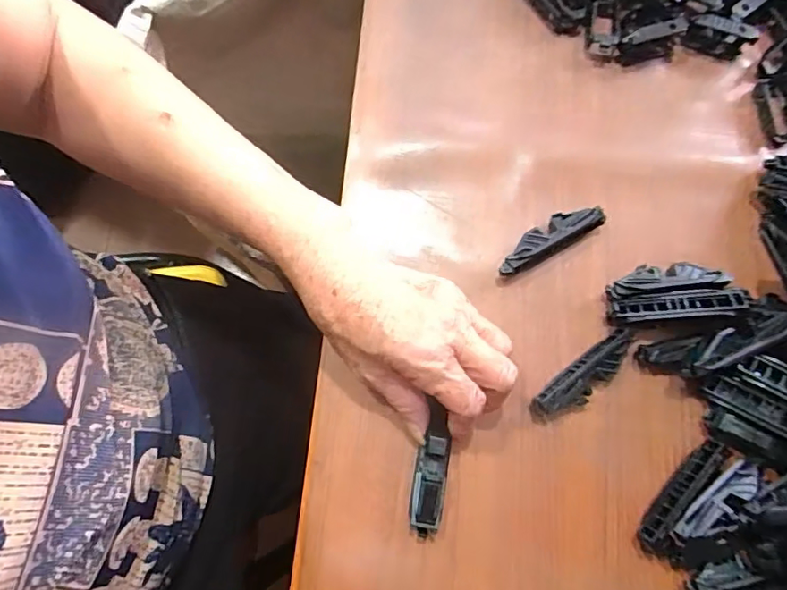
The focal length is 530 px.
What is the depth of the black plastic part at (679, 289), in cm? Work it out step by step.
Edge pixels: (606, 304), (748, 292)
True size ~ 9.1 cm
Apparent size = sqrt((748 - 606)**2 + (304 - 292)**2) = 143 px
Depth = focal length * true size / apparent size = 530 * 9.1 / 143 = 33.7 cm
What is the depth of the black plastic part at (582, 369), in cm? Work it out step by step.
Edge pixels: (536, 417), (634, 335)
True size ~ 8.0 cm
Apparent size = sqrt((634 - 536)**2 + (417 - 335)**2) = 128 px
Depth = focal length * true size / apparent size = 530 * 8.0 / 128 = 33.1 cm
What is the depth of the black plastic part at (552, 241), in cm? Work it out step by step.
Edge pixels: (499, 273), (601, 208)
True size ~ 8.1 cm
Apparent size = sqrt((601 - 499)**2 + (273 - 208)**2) = 121 px
Depth = focal length * true size / apparent size = 530 * 8.1 / 121 = 35.5 cm
